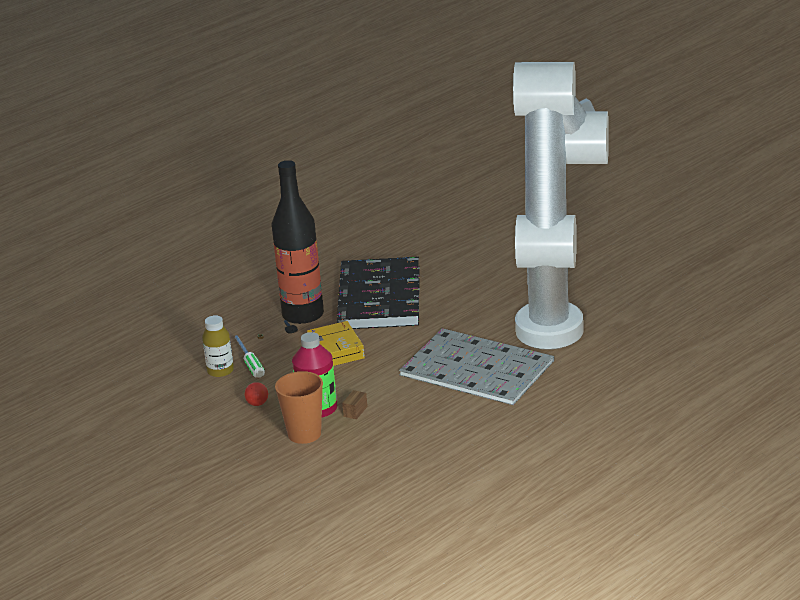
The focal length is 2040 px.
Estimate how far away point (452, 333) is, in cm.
356.7
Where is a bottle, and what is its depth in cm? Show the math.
Location: (296, 252)
Edge pixels: (274, 244), (316, 239)
Apparent size = sqrt((316 - 274)^2 + (244 - 239)^2) = 42 px
Physical size ≈ 7.4 cm
Depth = focal length * physical size / apparent size = 2040 * 7.4 / 42 = 359.4 cm
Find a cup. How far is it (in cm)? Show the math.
Location: (301, 405)
Edge pixels: (299, 372), (299, 442)
Apparent size = 442 - 372 = 70 px
Physical size ≈ 11.4 cm
Depth = focal length * physical size / apparent size = 2040 * 11.4 / 70 = 332.2 cm
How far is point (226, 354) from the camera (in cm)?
350.1
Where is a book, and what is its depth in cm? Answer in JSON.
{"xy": [477, 366], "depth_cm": 347.0}
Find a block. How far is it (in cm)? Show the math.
Location: (354, 404)
Edge pixels: (344, 416), (364, 392)
Apparent size = sqrt((364 - 344)^2 + (416 - 392)^2) = 31 px
Physical size ≈ 5.2 cm
Depth = focal length * physical size / apparent size = 2040 * 5.2 / 31 = 342.2 cm
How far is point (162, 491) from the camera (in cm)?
323.8
